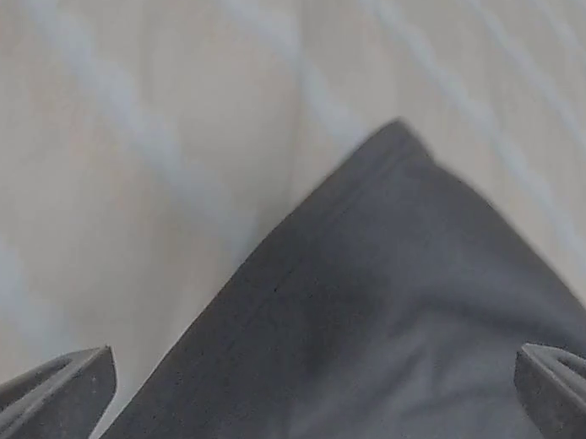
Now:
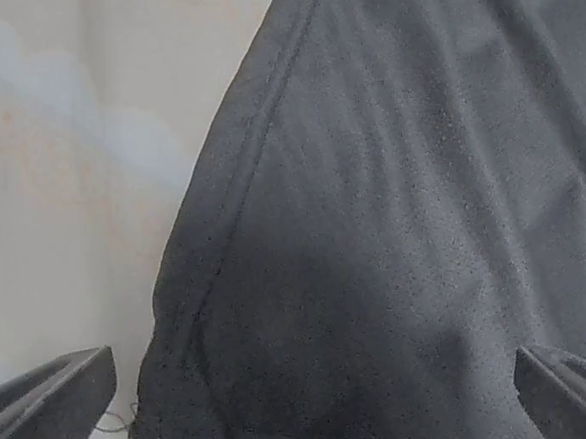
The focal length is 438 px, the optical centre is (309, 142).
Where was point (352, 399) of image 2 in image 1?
out of view
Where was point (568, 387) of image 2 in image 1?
on the gripper
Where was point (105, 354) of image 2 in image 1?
on the gripper
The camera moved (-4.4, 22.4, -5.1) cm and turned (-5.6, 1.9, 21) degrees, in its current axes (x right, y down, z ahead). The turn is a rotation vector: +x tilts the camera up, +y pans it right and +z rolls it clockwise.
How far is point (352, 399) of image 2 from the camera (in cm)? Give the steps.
Same point in image 1: out of view, so can't triangulate
Depth by eye ≈ 10.1 cm
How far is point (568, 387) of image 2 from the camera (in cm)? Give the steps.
Same point in image 1: it moves with the camera, so can't triangulate
Depth by eye ≈ 6.7 cm
